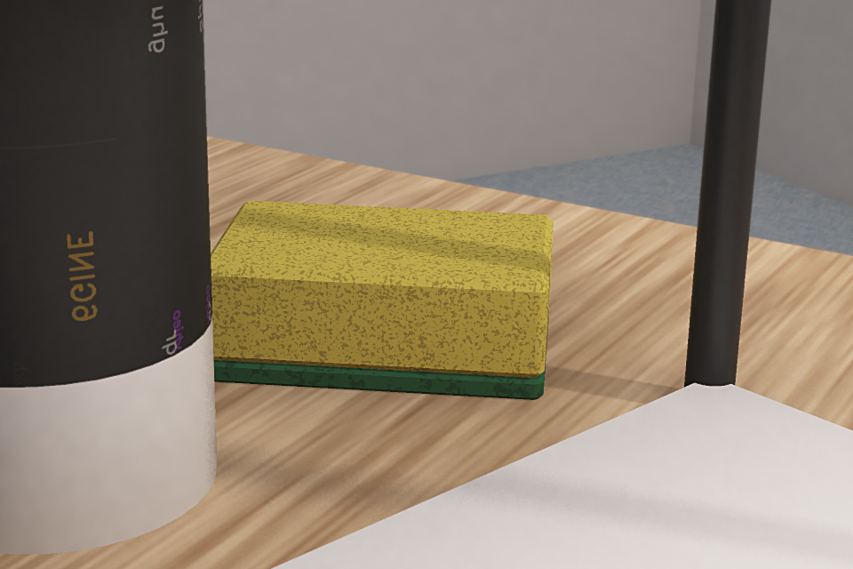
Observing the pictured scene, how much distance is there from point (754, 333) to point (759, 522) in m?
0.131

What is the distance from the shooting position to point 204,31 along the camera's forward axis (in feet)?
10.525

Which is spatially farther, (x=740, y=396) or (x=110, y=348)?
(x=740, y=396)

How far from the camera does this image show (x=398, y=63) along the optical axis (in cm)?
345.6

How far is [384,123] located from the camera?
348.5cm

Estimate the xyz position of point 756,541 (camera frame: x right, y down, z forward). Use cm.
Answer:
(7.1, 5.5, 34.7)

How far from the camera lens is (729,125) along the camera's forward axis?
1.305ft

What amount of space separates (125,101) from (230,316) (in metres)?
0.114

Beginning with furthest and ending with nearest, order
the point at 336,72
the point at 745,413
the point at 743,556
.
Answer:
1. the point at 336,72
2. the point at 745,413
3. the point at 743,556

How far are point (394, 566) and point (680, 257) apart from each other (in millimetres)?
234

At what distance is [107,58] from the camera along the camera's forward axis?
321 mm

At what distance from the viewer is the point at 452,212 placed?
474mm

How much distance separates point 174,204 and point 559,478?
10.8cm

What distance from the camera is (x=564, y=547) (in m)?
0.344

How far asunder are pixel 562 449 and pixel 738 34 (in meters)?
0.109

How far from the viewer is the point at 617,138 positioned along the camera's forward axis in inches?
150.50

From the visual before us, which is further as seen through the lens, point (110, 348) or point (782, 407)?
point (782, 407)

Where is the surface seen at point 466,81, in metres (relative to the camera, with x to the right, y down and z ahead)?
(0.089, -0.447, 3.558)

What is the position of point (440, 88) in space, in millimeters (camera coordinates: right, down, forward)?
(30, -428, 3529)

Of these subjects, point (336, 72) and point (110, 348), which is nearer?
point (110, 348)

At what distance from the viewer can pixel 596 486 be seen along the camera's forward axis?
370 millimetres

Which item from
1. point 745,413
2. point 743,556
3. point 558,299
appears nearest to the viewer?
point 743,556

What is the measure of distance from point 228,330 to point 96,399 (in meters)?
0.091
